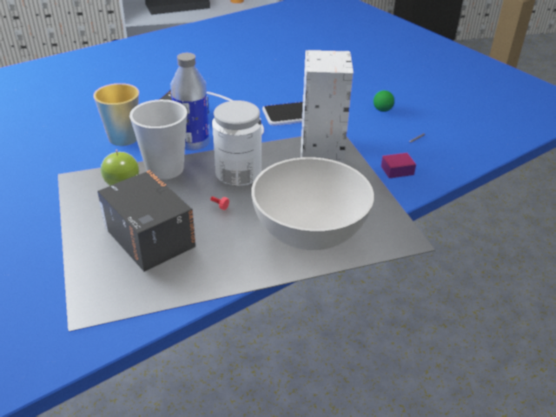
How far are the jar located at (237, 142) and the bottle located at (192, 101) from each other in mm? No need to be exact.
approx. 142 mm
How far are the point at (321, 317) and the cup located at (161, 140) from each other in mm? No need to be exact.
approx. 1151 mm
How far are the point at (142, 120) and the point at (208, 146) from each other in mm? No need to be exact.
approx. 141 mm
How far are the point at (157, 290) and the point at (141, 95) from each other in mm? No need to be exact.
approx. 561 mm
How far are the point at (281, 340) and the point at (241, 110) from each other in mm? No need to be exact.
approx. 1089 mm
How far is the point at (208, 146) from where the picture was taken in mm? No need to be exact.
approx. 1090 mm
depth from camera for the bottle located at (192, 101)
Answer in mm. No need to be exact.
approx. 1018 mm
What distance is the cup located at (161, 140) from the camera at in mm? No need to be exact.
approx. 945 mm
